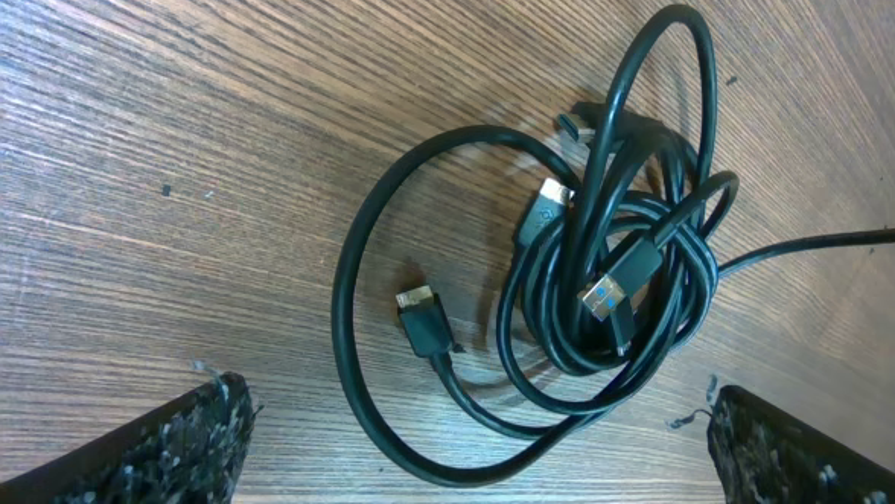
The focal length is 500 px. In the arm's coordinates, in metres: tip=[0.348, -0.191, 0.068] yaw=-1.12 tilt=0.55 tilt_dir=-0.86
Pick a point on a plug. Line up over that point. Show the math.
Plug: pixel (423, 320)
Where the gripper would land: (357, 265)
Error right in the picture ≈ 0.019 m
Error up in the picture ≈ -0.019 m
Picture right, in the arm's axes = (cos(yaw), sin(yaw)) = (cos(-1.12), sin(-1.12)) = (0.436, -0.900)
Picture up, in the arm's axes = (-sin(yaw), cos(yaw)) = (0.900, 0.436)
Move = error right × picture right + error up × picture up = 0.019 × (0.436, -0.900) + (-0.019) × (0.900, 0.436) = (-0.009, -0.025) m
Goal = tip + move = (0.348, -0.191) + (-0.009, -0.025) = (0.339, -0.216) m
Distance to move = √((-0.009)² + (-0.025)²) = 0.027 m
Lined up before the move (within 0.02 m)? 0.027 ≥ 0.02, so no
